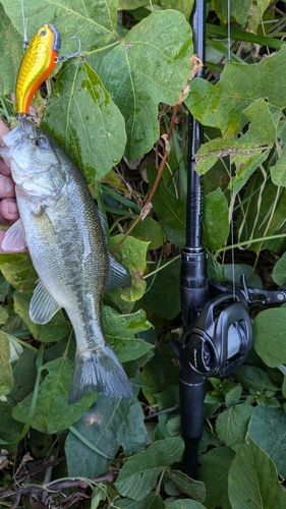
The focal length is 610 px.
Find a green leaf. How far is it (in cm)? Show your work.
Pixel: (148, 74)
Opposite edges: (127, 158), (166, 10)
Span in pixels = √((166 − 127)² + (158 − 10)²) = 153 px
True span ≈ 12.5 cm
Distance from the camera = focal length × true span ÷ span in pixels = 610 × 12.5 ÷ 153 = 49.8 cm
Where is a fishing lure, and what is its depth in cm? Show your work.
Pixel: (39, 65)
Opposite edges: (17, 116), (56, 29)
Span in pixels = √((56 − 17)² + (116 − 29)²) = 95 px
True span ≈ 7.5 cm
Distance from the camera = focal length × true span ÷ span in pixels = 610 × 7.5 ÷ 95 = 48.2 cm
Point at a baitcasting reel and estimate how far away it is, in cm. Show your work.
Pixel: (220, 336)
Opposite edges: (201, 374), (241, 291)
Span in pixels = √((241 − 201)² + (374 − 291)²) = 92 px
True span ≈ 8.0 cm
Distance from the camera = focal length × true span ÷ span in pixels = 610 × 8.0 ÷ 92 = 53.0 cm
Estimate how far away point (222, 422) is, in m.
0.639
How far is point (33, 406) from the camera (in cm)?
59.9
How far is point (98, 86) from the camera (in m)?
0.496
